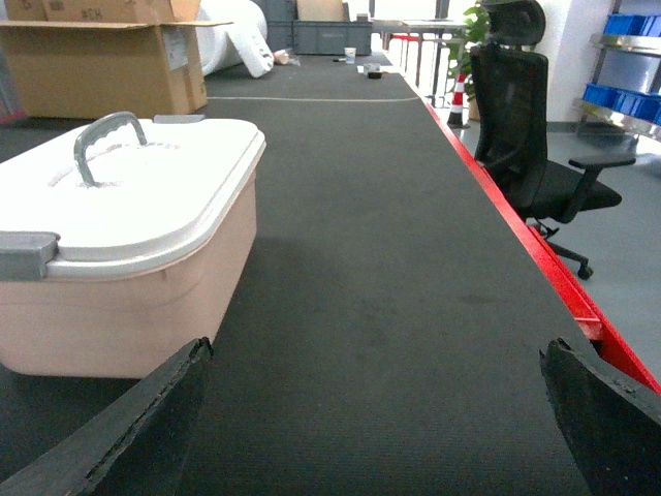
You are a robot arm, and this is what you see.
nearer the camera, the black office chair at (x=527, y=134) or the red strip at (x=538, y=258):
The red strip.
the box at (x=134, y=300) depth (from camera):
29cm.
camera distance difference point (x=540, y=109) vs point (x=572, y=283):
95cm.
